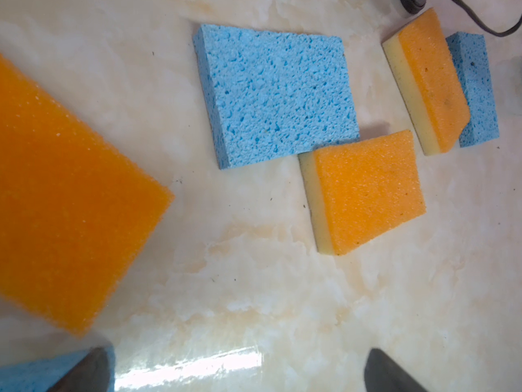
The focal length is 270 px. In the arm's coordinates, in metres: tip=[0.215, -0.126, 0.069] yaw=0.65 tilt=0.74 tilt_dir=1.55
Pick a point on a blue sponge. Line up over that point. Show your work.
Blue sponge: at (278, 98)
Spot straight below the gripper: (173, 317)
Offset right in the image ≈ 0.061 m
Offset up in the image ≈ 0.123 m
Image right, in the arm's axes = (cos(yaw), sin(yaw)) = (cos(0.65), sin(0.65)) = (0.796, 0.605)
Image up, in the arm's axes = (-sin(yaw), cos(yaw)) = (-0.605, 0.796)
Move = offset right × image right + offset up × image up = 0.061 × (0.796, 0.605) + 0.123 × (-0.605, 0.796) = (-0.026, 0.135) m
Target = tip + move = (0.215, -0.126) + (-0.026, 0.135) = (0.189, 0.009) m
Distance to move = √((-0.026)² + 0.135²) = 0.137 m
Lined up before moving (within 0.02 m)? 0.137 ≥ 0.02, so no
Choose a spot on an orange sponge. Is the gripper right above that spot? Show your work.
Orange sponge: at (363, 191)
Spot straight below the gripper: (173, 317)
Offset right in the image ≈ 0.134 m
Offset up in the image ≈ 0.073 m
Image right, in the arm's axes = (cos(yaw), sin(yaw)) = (cos(0.65), sin(0.65)) = (0.796, 0.605)
Image up, in the arm's axes = (-sin(yaw), cos(yaw)) = (-0.605, 0.796)
Move = offset right × image right + offset up × image up = 0.134 × (0.796, 0.605) + 0.073 × (-0.605, 0.796) = (0.062, 0.139) m
Target = tip + move = (0.215, -0.126) + (0.062, 0.139) = (0.277, 0.013) m
Distance to move = √(0.062² + 0.139²) = 0.152 m
Lined up (within 0.02 m)? 0.152 ≥ 0.02, so no
